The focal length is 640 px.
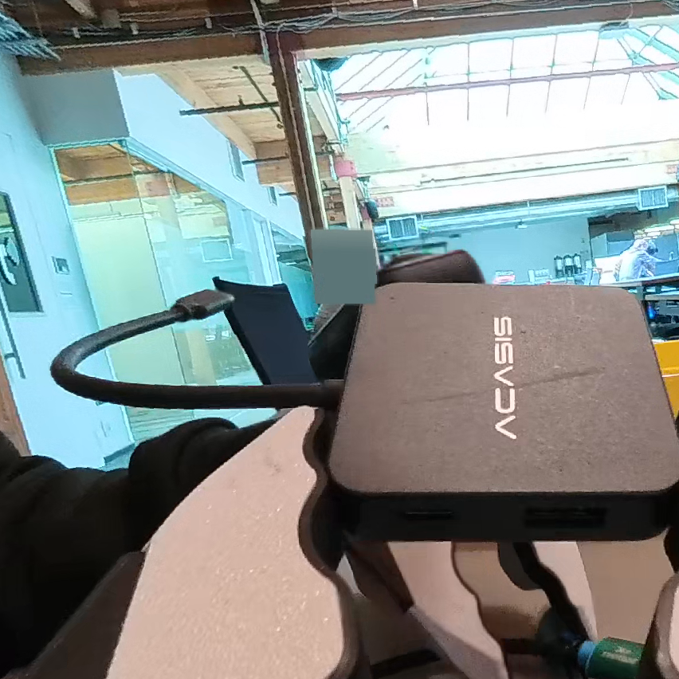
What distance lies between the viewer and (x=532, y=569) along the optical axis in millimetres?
252

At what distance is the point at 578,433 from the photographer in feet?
0.337

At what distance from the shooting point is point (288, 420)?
12.3 cm

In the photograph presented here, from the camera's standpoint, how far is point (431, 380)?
4.70 inches

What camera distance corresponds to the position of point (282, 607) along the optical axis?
0.080 meters

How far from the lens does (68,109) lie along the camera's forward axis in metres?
5.749

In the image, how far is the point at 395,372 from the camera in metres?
0.123

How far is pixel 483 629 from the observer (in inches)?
9.22
